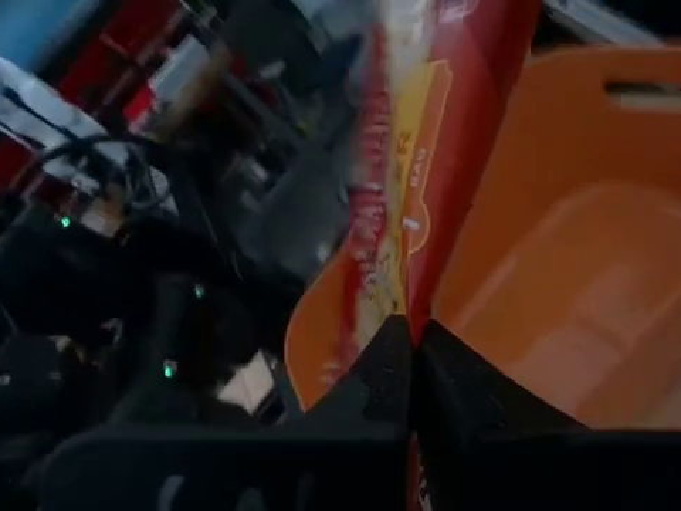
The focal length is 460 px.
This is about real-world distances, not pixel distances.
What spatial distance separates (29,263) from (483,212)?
27.3 cm

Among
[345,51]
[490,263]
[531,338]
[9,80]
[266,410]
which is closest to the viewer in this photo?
[531,338]

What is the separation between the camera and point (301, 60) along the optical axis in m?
3.166

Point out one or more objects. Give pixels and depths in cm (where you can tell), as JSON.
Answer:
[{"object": "bag", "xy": [406, 185]}, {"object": "basket", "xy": [612, 284], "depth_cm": 28.0}]

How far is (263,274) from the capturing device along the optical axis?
0.401 m

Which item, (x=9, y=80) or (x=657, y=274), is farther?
(x=9, y=80)

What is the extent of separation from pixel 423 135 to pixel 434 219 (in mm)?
19

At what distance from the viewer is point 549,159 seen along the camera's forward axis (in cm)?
31.4

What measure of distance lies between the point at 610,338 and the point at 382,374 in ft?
0.801

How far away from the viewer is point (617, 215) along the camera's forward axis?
0.304m

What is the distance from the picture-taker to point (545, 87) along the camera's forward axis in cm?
28.4

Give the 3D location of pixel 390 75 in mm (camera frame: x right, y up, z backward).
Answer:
(12, 43, -110)

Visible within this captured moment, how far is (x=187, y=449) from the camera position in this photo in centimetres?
3.5

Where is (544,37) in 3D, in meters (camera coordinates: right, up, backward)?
(0.183, 0.196, -0.399)

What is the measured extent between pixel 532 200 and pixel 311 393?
8.17 inches

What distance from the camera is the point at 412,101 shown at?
0.337 feet

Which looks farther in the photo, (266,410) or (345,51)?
(345,51)

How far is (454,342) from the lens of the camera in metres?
0.087
